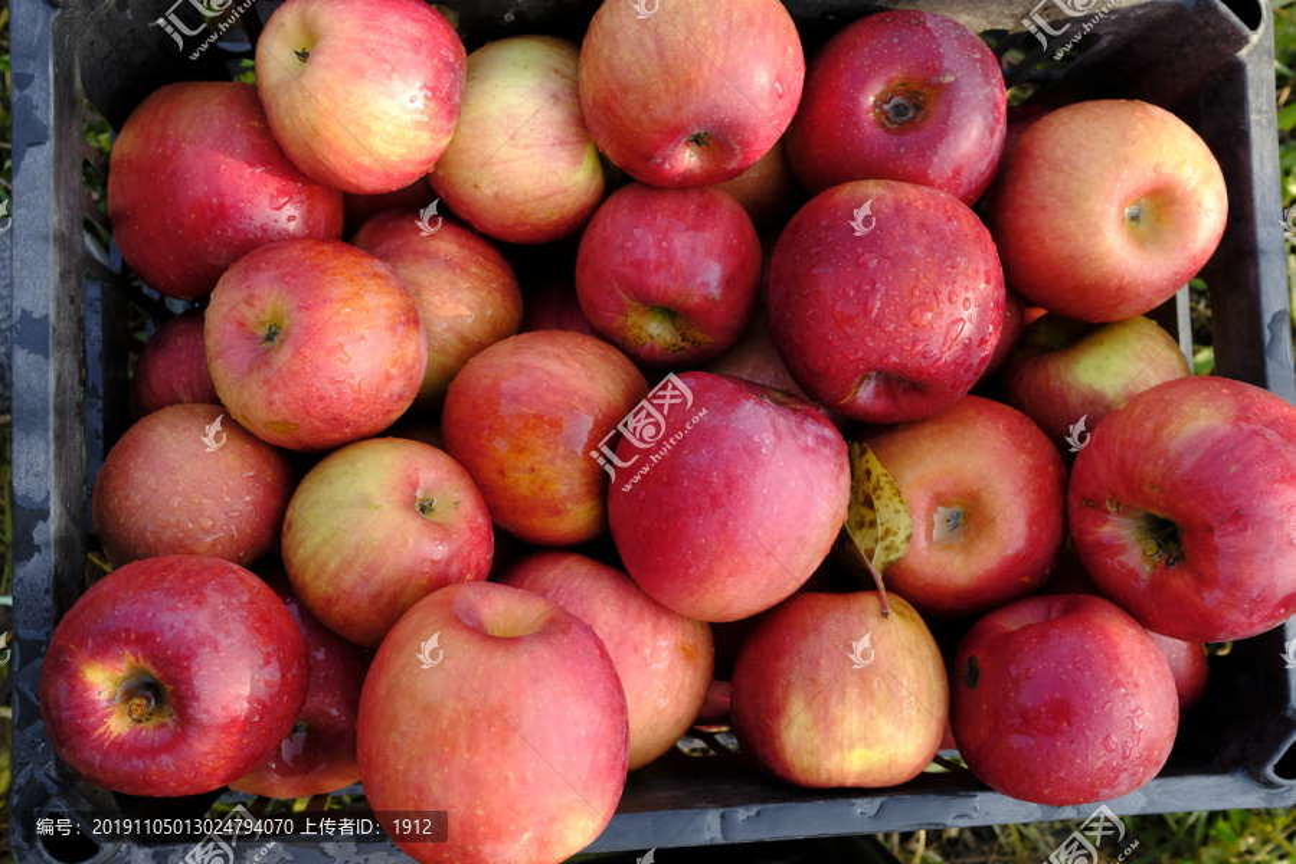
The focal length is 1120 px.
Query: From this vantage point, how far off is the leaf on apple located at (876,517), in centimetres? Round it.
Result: 34 cm
